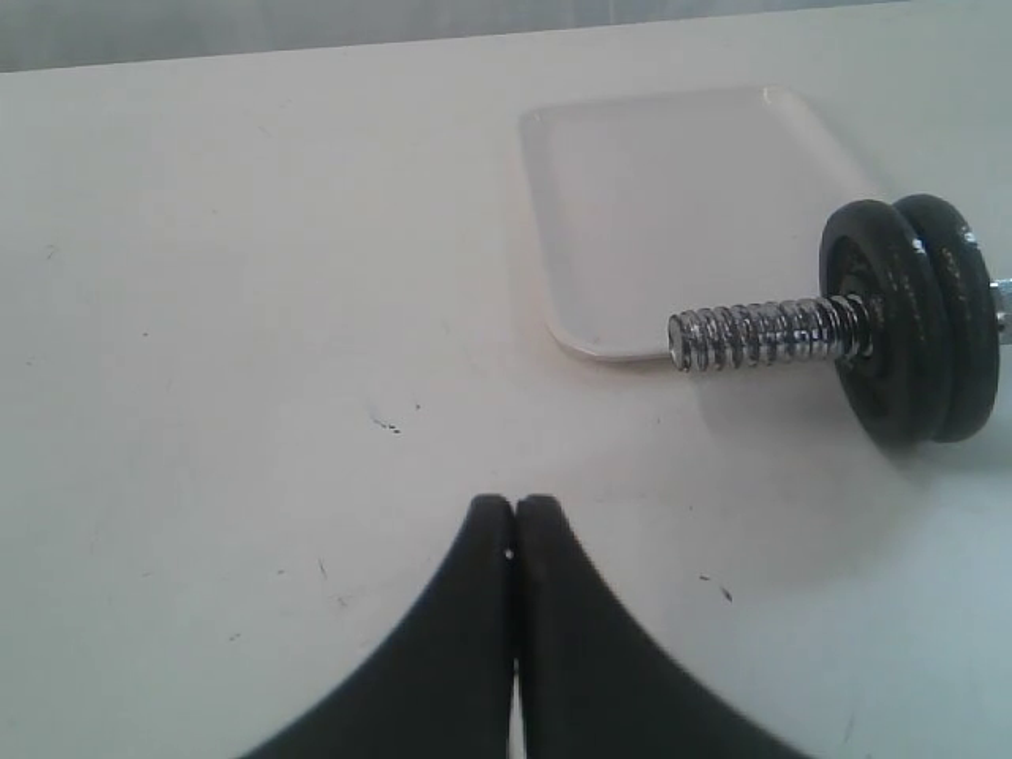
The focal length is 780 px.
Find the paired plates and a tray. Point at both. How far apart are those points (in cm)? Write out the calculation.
Paired plates: pixel (917, 315), depth ~ 26.1 cm
Tray: pixel (680, 206), depth ~ 44.2 cm
Gap in the image plane ~ 7.8 cm
Depth gap = 44.2 - 26.1 = 18.1 cm
Distance = sqrt(gap in the image plane**2 + depth gap**2) = sqrt(7.8**2 + 18.1**2) = 19.7 cm
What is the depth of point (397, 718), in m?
0.064
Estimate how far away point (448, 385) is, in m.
0.343
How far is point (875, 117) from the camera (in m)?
0.516
